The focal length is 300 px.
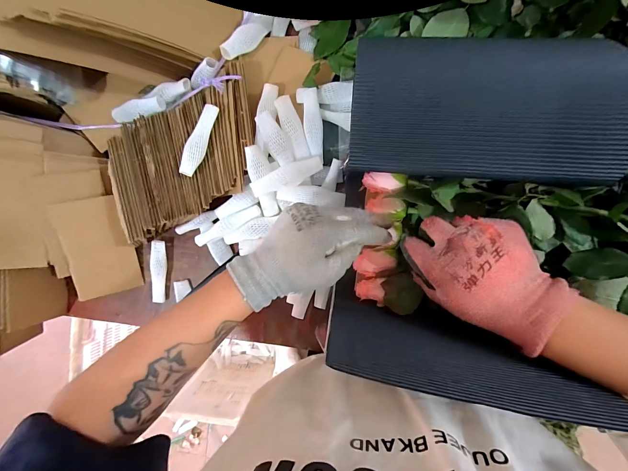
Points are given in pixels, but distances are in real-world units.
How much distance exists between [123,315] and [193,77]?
1.183 feet

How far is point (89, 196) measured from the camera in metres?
0.414

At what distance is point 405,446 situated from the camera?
0.619 feet

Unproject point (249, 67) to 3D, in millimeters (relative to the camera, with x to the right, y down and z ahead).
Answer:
(-88, -229, 404)

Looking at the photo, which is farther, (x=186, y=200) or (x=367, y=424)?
(x=186, y=200)

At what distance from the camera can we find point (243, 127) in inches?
15.09

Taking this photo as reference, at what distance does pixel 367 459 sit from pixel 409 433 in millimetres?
35

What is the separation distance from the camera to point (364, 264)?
1.085 ft

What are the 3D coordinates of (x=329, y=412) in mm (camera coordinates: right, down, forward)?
(12, 133, 223)

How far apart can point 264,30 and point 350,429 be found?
1.532ft

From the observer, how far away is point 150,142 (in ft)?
1.257

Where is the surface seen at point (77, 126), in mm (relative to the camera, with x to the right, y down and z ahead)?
(-340, -156, 426)

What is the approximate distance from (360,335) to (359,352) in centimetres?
1.9

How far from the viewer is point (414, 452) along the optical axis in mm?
185

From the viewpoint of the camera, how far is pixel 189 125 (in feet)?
1.238

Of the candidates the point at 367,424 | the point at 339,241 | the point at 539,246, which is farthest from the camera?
the point at 539,246

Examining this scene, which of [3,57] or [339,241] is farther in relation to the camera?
[3,57]

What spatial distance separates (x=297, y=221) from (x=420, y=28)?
30.4 cm

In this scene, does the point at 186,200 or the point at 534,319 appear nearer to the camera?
the point at 534,319

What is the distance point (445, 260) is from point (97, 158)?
489 mm

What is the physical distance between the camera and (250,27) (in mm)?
393

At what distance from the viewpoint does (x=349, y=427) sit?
20.7 centimetres

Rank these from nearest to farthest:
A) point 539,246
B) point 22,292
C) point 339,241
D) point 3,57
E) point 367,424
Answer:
point 367,424 < point 339,241 < point 539,246 < point 3,57 < point 22,292
